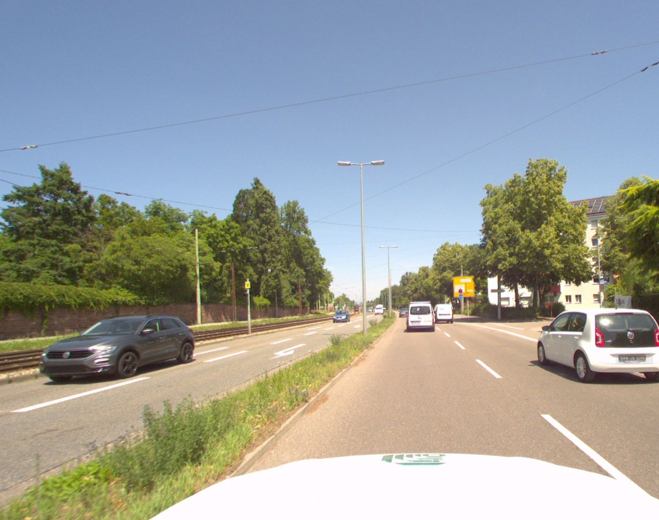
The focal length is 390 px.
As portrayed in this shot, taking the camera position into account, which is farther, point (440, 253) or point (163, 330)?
point (440, 253)

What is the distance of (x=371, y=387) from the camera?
7.24 m

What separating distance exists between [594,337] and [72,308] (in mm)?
32596

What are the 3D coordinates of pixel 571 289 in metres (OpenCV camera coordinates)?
(35.71, 4.02, 52.41)

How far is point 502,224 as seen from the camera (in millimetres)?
35910

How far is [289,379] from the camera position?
25.0 ft

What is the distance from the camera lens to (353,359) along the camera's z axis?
35.1 feet

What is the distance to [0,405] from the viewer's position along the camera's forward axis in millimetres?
8076

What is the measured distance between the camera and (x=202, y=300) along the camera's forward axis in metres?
48.4

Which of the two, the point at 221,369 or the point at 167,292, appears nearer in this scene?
the point at 221,369

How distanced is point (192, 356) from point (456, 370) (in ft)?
29.1

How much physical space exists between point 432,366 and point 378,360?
1879mm

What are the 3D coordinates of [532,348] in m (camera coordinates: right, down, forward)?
(7.08, 3.02, 12.48)

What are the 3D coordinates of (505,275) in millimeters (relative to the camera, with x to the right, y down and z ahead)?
(17638, 1375, 36928)

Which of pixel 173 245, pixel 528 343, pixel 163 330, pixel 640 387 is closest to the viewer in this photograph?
pixel 640 387

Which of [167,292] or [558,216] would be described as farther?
[167,292]

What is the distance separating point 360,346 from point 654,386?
27.8 ft

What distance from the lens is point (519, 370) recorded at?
8.40 metres

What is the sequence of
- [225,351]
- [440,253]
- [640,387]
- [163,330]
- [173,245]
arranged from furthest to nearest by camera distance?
[440,253] > [173,245] > [225,351] > [163,330] > [640,387]

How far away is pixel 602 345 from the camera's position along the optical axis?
6.22 meters

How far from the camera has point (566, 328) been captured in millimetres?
8137

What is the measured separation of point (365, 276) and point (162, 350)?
10.2 meters

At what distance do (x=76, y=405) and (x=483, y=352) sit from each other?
34.2 ft
